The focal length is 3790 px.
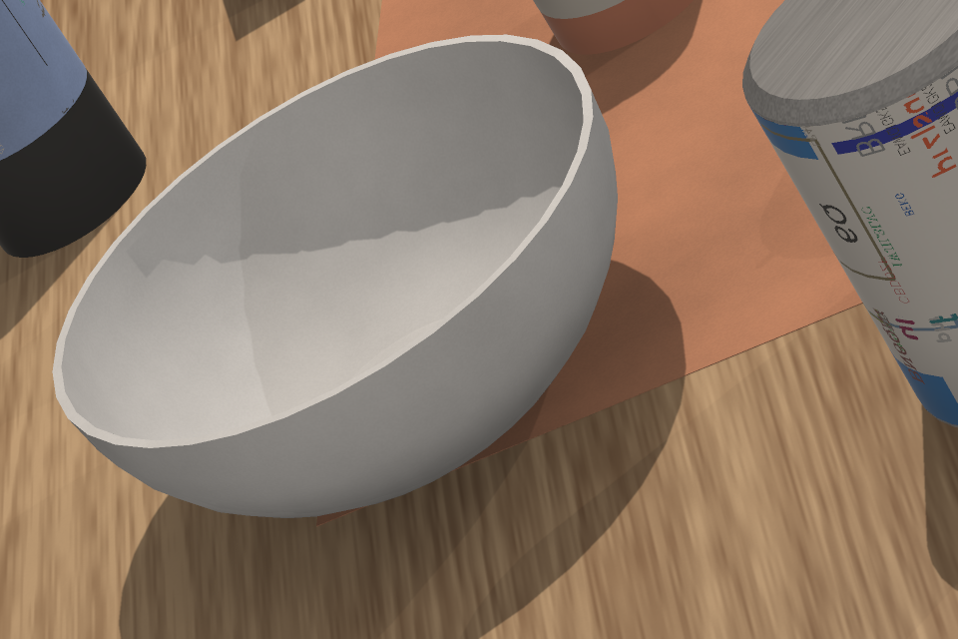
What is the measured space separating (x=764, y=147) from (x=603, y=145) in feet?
0.296

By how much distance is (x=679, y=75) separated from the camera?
3.895 ft

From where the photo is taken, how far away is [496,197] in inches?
44.79

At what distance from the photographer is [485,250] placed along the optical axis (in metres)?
1.139

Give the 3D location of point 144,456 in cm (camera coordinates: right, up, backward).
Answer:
(-9.1, -3.8, -103.6)

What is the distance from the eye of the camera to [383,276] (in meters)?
1.153

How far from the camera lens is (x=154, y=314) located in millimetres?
1138

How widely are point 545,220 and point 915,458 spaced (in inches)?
4.83

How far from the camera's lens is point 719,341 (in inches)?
41.60

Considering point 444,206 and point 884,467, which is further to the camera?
point 444,206

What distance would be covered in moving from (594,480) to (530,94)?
0.139m

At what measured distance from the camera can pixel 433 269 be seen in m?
1.147

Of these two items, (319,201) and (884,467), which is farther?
(319,201)

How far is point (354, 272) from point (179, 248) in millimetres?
54

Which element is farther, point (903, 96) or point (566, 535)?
point (566, 535)

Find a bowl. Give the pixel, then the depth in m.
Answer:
(350,284), 1.155 m

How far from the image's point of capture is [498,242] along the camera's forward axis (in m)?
1.136

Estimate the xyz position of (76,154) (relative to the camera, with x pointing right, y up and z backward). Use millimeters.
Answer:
(-138, 57, -1301)
